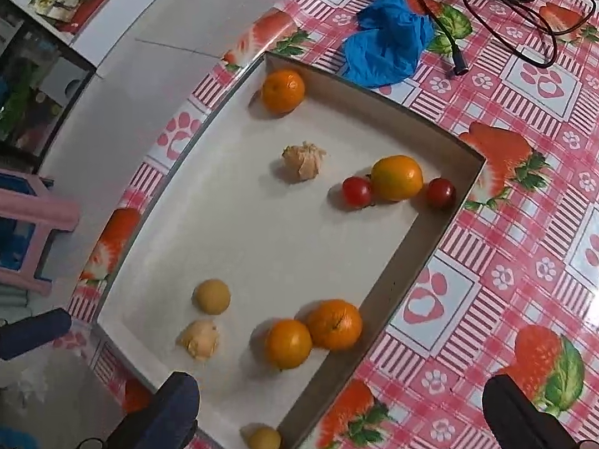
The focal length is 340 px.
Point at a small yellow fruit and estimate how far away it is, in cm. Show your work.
Pixel: (213, 294)
Edges: (204, 281), (221, 313)
Size in pixels = √((221 - 204)² + (313 - 281)²) = 36 px
Physical size ≈ 2.9 cm
Distance from the camera = focal length · physical size / size in pixels = 340 · 2.9 / 36 = 27.4 cm
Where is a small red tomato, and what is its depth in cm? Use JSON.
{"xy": [355, 188], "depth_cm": 25.1}
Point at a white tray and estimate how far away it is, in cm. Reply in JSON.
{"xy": [284, 244], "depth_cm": 27.5}
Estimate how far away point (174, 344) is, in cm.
27.6
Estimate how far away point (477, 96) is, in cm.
25.6
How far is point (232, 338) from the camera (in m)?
0.271
